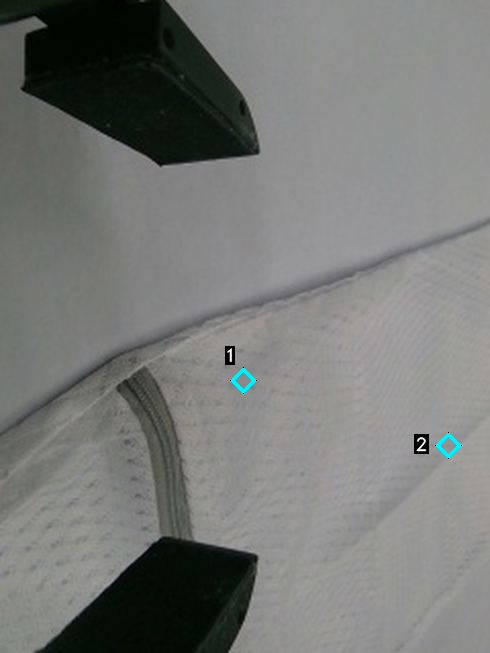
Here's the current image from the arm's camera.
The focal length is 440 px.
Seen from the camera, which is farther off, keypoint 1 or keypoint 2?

Keypoint 2.

